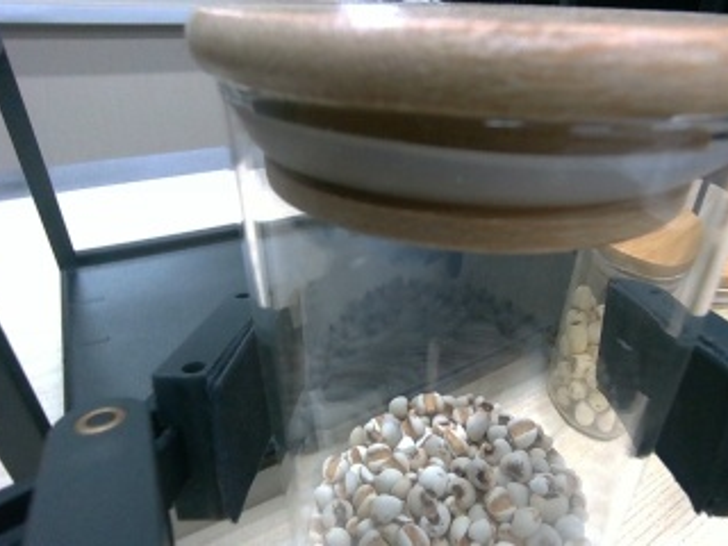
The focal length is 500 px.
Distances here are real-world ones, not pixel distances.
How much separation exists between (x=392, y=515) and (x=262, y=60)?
2.40 inches

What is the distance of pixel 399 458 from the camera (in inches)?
2.62

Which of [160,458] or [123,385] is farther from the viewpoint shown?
[123,385]

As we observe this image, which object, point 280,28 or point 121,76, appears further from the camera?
point 121,76

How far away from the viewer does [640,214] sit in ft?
0.165

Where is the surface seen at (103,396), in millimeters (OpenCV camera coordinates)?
(-106, 51, 213)

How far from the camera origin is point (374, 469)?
2.69 inches

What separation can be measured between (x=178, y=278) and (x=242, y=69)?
26.9cm

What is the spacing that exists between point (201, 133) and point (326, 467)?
2018 mm

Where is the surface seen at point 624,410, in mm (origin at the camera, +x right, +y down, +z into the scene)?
(37, 19, 66)

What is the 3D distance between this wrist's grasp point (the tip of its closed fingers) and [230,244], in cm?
25.4

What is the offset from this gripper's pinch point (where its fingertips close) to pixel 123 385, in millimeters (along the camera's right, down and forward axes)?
(-122, 40, 107)

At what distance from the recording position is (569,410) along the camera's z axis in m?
0.063

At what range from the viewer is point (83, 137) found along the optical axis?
1.769 meters

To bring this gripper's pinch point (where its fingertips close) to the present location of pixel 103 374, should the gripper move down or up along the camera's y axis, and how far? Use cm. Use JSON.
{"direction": "down", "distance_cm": 3.7}

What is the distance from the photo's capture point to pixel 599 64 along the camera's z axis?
0.040 metres

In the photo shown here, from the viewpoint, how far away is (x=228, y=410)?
0.073 m

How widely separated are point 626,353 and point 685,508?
0.151 meters

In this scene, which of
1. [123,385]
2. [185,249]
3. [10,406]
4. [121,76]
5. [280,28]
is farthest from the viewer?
[121,76]

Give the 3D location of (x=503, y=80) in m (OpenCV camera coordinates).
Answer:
(0.012, -0.017, 0.042)

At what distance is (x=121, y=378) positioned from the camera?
0.223 m

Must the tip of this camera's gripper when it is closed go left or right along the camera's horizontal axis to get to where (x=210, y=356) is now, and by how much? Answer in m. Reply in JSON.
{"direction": "left", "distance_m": 0.043}

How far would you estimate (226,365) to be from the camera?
7.4 cm

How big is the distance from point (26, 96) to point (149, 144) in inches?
14.34

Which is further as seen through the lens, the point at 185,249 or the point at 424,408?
the point at 185,249

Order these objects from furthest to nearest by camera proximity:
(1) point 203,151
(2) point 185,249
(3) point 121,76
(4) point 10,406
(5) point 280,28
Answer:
(1) point 203,151, (3) point 121,76, (2) point 185,249, (4) point 10,406, (5) point 280,28

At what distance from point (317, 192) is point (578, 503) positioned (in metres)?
0.060
